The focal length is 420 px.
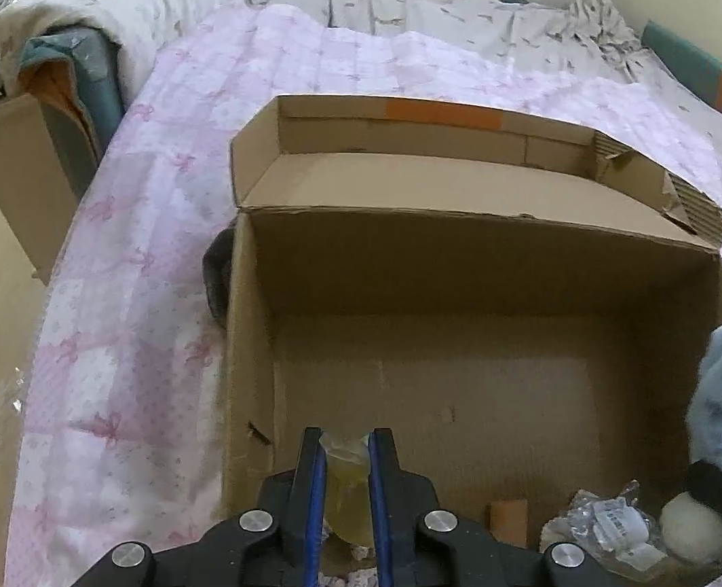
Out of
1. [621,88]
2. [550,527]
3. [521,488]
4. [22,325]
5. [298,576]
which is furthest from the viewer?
[22,325]

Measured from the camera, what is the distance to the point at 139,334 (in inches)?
10.19

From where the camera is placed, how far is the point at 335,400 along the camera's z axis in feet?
0.77

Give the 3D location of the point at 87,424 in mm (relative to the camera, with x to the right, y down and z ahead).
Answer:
(-177, 81, 219)

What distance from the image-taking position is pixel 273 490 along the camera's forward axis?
3.51 inches

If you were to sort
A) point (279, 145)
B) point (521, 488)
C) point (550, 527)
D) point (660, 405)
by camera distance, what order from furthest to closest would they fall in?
point (279, 145) → point (660, 405) → point (521, 488) → point (550, 527)

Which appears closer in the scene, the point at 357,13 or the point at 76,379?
the point at 76,379

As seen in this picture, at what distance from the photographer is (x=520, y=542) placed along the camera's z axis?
197 millimetres

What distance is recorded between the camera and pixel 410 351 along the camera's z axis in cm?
25.3

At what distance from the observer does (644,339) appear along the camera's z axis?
265mm

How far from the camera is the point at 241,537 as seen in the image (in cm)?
6.8

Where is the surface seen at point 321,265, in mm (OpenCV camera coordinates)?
(-19, -13, 203)

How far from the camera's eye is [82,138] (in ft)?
1.14

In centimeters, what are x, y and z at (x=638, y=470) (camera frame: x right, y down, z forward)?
(19.6, 11.8, 22.6)

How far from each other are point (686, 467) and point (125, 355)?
1.283 ft

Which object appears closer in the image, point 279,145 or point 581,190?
point 581,190

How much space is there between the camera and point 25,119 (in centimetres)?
47.8

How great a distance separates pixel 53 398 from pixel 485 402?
306mm

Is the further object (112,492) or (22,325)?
(22,325)

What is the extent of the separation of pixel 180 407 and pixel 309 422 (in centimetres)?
8.8

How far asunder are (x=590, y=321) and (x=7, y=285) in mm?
1415

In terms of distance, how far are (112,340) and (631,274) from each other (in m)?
0.34

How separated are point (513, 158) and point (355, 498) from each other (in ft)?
1.05
